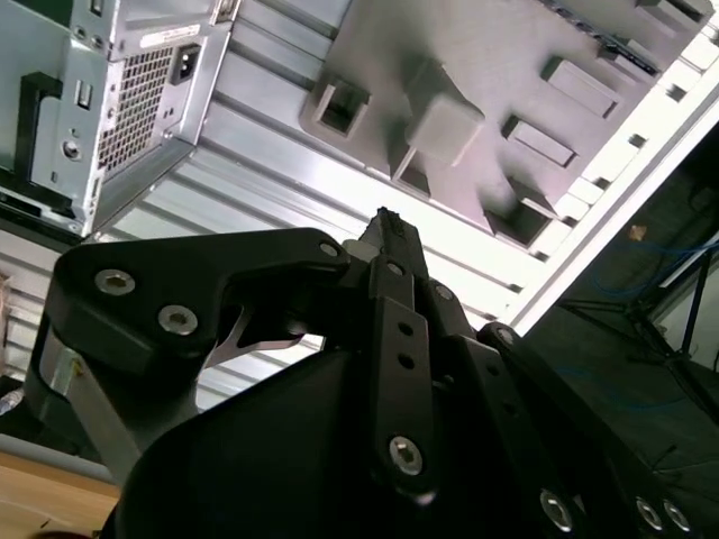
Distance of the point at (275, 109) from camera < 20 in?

yes

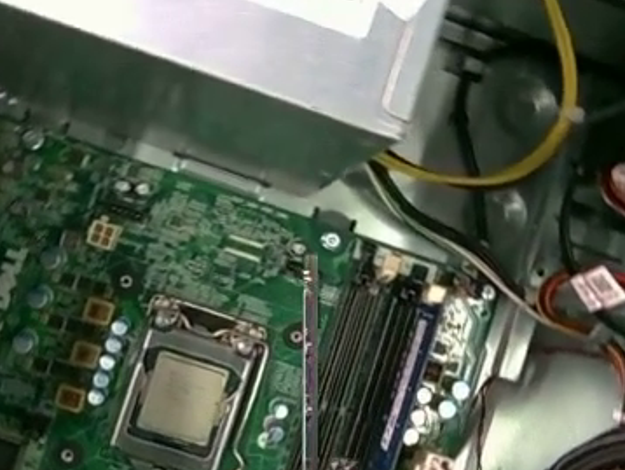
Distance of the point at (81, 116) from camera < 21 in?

yes

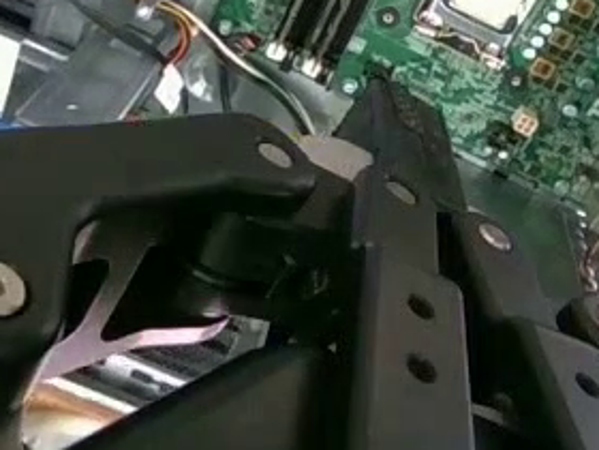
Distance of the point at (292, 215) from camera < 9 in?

yes

